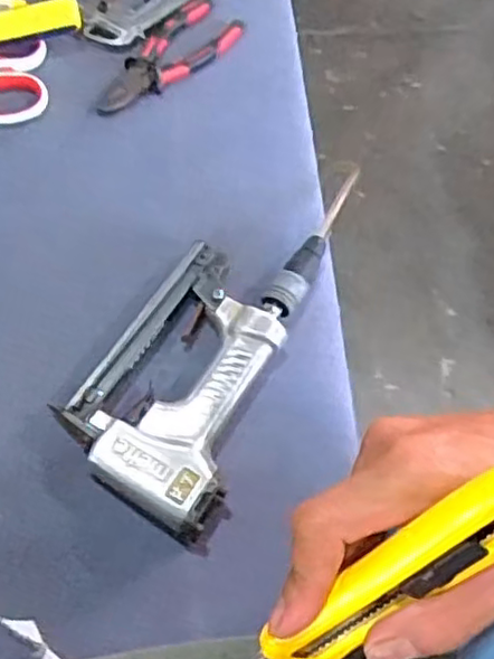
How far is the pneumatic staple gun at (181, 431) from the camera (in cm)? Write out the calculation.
Edges: (318, 233), (144, 516)
True span ≈ 24.5 cm
Span in the image = √((318 - 144)² + (516 - 233)²) = 332 px
Focal length ≈ 730 px
Distance from the camera = focal length · true span / span in the image = 730 · 24.5 / 332 = 53.9 cm
